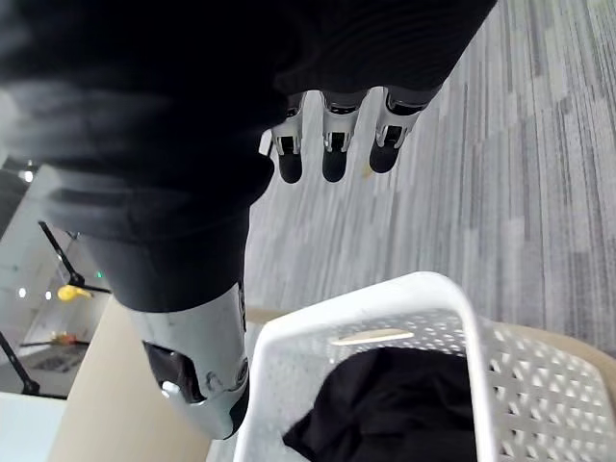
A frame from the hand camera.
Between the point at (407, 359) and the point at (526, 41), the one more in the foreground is the point at (407, 359).
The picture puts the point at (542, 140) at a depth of 0.657m.
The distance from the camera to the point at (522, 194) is 0.659m.
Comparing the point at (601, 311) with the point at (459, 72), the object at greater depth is the point at (459, 72).
